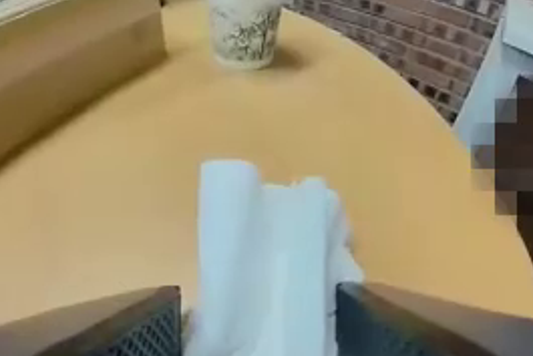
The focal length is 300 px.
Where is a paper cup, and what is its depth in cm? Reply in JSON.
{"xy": [248, 9], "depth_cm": 22.0}
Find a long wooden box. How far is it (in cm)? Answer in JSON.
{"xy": [9, 83], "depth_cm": 15.6}
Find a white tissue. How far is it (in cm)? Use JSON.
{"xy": [268, 284], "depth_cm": 8.6}
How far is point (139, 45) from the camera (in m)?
0.246
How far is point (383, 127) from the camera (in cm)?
20.6
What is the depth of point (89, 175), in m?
0.162
